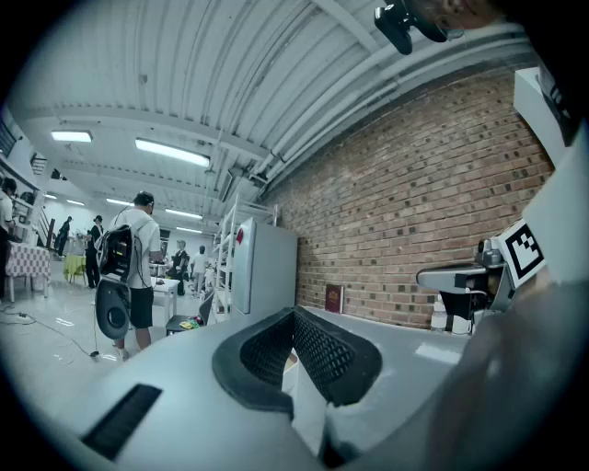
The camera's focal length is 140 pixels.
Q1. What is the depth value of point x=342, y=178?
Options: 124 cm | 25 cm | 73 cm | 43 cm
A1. 124 cm

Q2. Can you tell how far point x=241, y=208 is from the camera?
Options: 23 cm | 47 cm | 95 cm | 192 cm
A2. 192 cm

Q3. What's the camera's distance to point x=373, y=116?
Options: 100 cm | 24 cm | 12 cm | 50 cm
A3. 100 cm

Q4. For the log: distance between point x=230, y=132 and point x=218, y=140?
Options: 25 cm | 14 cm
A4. 25 cm

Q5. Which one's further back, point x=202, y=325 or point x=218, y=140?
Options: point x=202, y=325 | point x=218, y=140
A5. point x=218, y=140

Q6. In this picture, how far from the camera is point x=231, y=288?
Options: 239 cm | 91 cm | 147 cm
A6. 147 cm

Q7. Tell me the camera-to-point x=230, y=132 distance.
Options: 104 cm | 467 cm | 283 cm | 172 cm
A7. 172 cm

